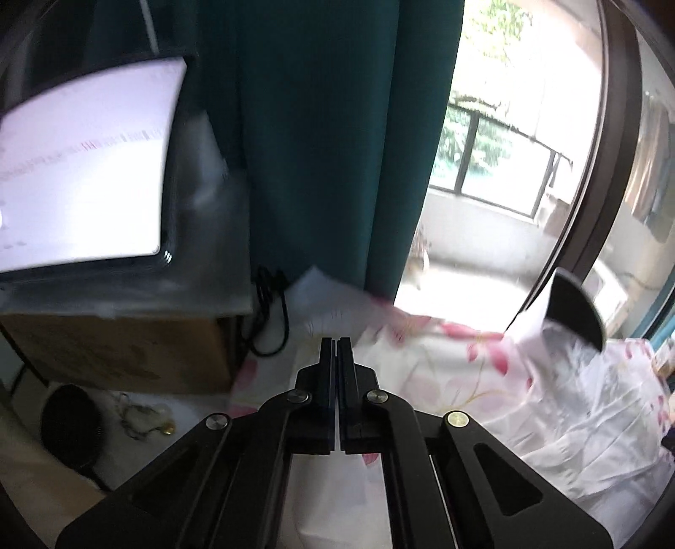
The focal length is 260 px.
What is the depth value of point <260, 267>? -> around 0.29 metres
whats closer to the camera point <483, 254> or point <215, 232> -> point <215, 232>
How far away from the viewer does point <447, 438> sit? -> around 0.06 metres
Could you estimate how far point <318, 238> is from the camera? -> around 0.24 metres
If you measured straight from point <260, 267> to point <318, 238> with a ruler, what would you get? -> around 0.08 metres
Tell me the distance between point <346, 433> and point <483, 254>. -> around 2.02 metres
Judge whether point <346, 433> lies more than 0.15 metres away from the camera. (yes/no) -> no
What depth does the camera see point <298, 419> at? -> around 0.07 metres
